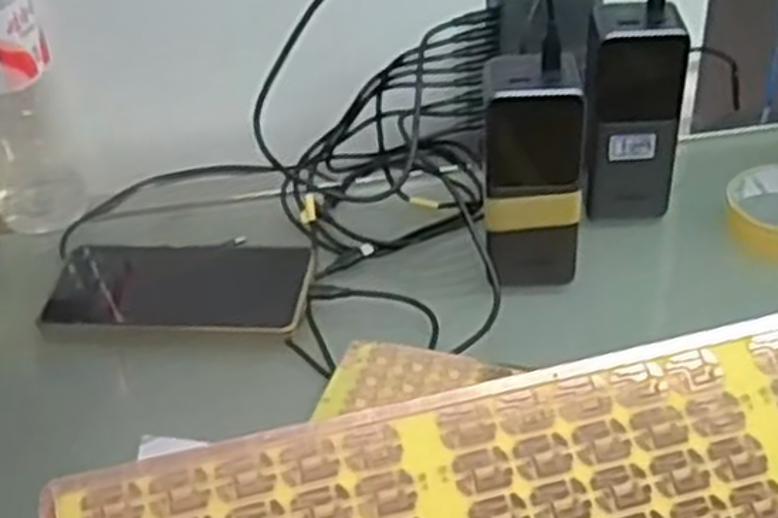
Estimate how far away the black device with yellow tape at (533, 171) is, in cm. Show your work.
Opposite edges: (533, 54), (533, 287)
Real span ≈ 13.5 cm
Span in the image = 287 − 54 = 233 px
Focal length ≈ 970 px
Depth = focal length × real span / span in the image = 970 × 13.5 / 233 = 56.2 cm
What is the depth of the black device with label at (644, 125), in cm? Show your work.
Opposite edges: (643, 2), (625, 220)
Real span ≈ 13.6 cm
Span in the image = √((643 − 625)² + (220 − 2)²) = 219 px
Depth = focal length × real span / span in the image = 970 × 13.6 / 219 = 60.2 cm
